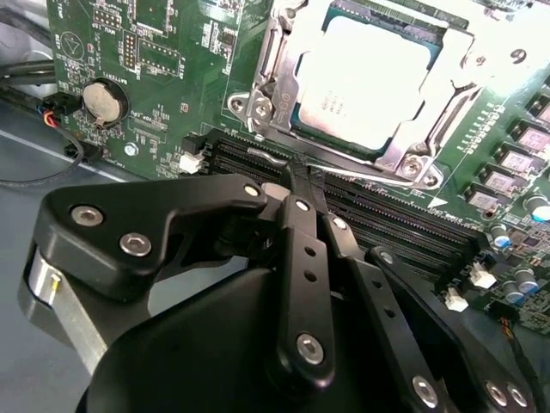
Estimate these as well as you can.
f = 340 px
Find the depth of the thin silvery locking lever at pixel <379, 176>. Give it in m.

0.156

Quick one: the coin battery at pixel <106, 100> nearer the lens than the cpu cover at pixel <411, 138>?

No

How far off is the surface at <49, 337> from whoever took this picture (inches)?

4.8

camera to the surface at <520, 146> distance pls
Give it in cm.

13.4

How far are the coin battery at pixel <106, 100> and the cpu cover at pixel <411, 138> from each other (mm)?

143

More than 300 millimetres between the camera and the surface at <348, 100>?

No

